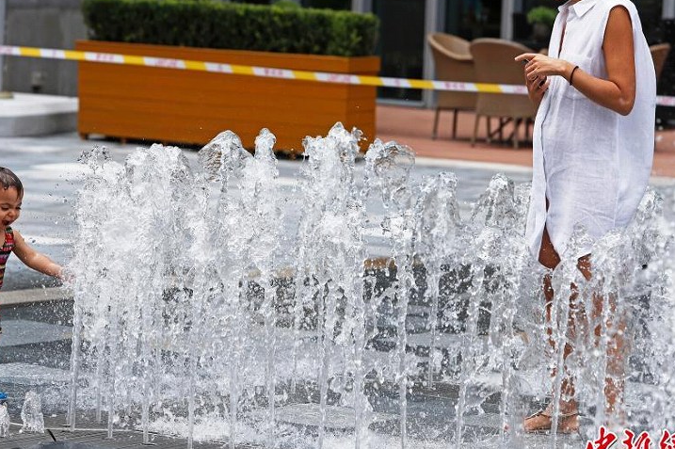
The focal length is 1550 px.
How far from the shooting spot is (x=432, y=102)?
826 inches

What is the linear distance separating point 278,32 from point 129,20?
1565 mm

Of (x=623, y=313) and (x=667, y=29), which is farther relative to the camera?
(x=667, y=29)

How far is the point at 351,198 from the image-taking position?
817 centimetres

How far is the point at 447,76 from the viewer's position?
1634cm

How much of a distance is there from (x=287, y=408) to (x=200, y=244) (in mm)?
644

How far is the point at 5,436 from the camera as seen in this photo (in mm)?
4754

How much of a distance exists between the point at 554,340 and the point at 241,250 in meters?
1.13

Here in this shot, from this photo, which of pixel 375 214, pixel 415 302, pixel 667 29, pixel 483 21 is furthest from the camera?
pixel 483 21

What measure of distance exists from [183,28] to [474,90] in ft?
9.21

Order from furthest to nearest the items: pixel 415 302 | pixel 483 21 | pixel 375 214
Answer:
pixel 483 21 → pixel 375 214 → pixel 415 302

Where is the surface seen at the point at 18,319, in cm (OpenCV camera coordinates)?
(-139, 42, 677)

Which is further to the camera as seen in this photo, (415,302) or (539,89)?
(415,302)

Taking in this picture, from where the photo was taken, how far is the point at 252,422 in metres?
5.05

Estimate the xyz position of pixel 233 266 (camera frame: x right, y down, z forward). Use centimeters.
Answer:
(-36, 15, 534)

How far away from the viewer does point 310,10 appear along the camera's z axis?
13734 millimetres

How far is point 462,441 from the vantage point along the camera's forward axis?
16.0 feet

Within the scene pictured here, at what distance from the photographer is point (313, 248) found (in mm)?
5445

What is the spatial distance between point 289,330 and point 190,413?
1829mm

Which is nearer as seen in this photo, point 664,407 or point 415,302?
point 664,407

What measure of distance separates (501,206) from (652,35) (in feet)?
34.7

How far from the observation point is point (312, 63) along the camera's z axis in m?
13.6

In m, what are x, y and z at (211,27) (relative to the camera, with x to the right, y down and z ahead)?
(-1.16, -1.81, 14.25)
